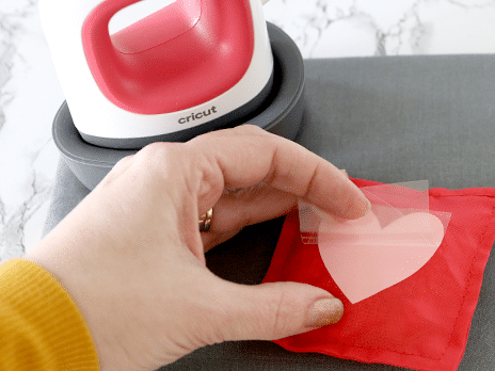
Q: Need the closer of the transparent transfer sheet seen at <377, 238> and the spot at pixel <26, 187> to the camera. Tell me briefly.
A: The transparent transfer sheet seen at <377, 238> is in front.
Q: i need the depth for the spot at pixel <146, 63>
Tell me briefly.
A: Around 0.525 metres.
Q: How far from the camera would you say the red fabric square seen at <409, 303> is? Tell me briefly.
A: About 0.493 metres.
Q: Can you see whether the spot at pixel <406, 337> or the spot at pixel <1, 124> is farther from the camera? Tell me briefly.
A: I'd go with the spot at pixel <1, 124>.
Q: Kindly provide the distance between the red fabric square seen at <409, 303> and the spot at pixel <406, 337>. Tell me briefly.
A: approx 0.017 metres
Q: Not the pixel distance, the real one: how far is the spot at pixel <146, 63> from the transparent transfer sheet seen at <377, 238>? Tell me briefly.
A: About 0.147 metres.
